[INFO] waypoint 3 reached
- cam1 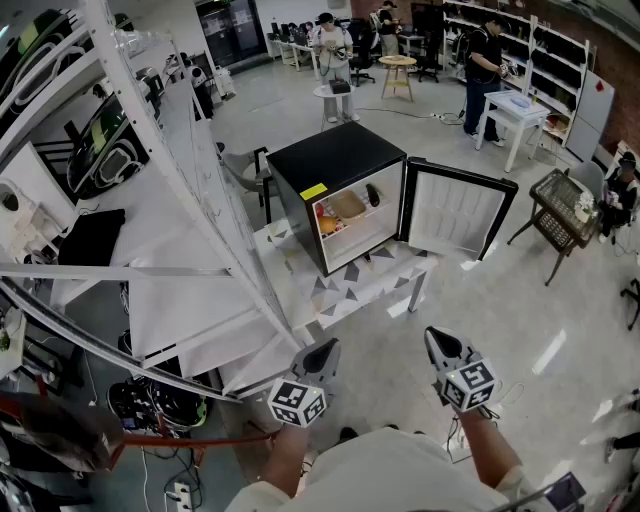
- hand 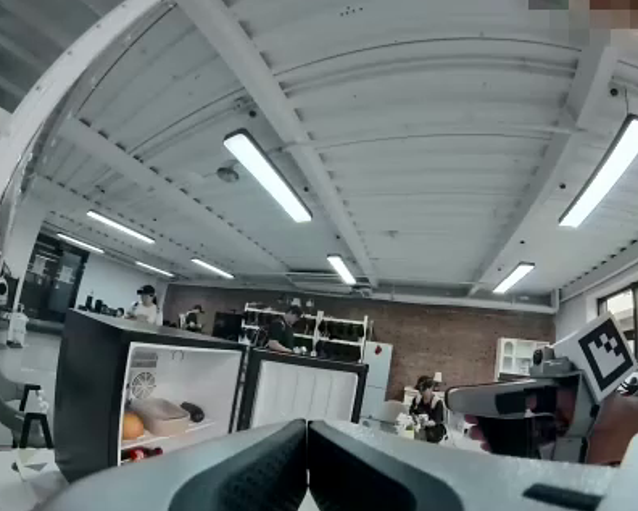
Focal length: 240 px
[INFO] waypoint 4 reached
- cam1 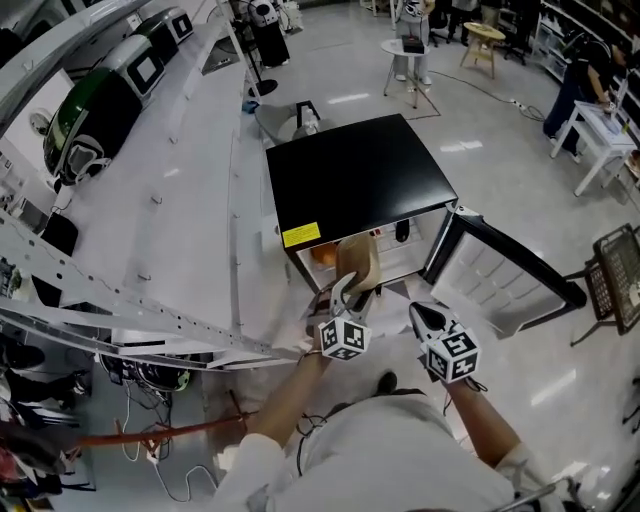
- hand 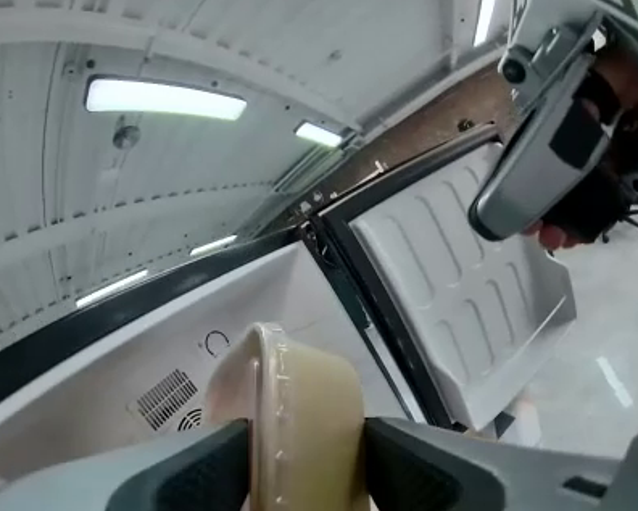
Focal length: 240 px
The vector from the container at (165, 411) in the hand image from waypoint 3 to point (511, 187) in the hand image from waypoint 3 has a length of 9.4 ft.
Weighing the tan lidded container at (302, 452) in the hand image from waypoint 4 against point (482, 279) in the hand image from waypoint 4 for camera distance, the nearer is the tan lidded container at (302, 452) in the hand image from waypoint 4.
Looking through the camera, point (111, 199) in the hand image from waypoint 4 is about 6.9 ft away.
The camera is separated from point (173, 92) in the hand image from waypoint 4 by 4.2 ft.
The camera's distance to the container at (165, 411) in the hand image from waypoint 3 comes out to 1.6 ft.
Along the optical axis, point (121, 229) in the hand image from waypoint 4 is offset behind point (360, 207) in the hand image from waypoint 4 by 7.6 ft.
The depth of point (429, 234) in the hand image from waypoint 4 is 1.2 ft.
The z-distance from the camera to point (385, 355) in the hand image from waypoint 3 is 14.5 ft.
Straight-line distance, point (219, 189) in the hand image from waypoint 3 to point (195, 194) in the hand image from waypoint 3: 1.4 ft.
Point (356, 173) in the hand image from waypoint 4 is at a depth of 14.9 ft.
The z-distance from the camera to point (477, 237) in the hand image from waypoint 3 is 9.5 ft.
